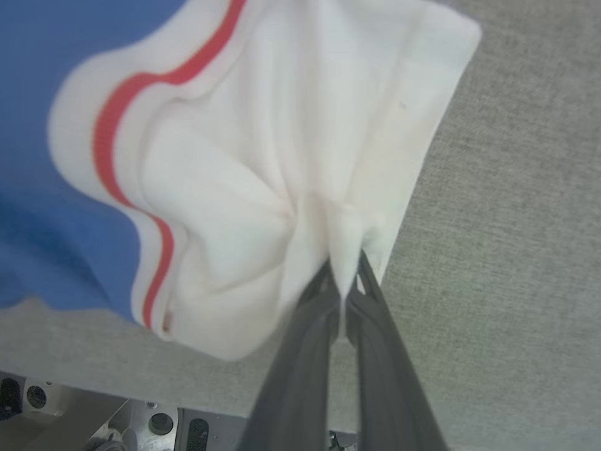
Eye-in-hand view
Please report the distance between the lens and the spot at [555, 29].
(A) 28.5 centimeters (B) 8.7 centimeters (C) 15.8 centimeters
B
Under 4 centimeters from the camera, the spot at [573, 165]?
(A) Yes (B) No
B
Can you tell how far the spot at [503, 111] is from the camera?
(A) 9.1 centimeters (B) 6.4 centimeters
A
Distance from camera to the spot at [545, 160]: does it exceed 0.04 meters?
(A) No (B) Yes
B
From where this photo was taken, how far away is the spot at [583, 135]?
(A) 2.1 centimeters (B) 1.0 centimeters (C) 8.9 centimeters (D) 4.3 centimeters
C
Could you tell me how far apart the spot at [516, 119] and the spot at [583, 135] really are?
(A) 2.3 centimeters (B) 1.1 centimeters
A
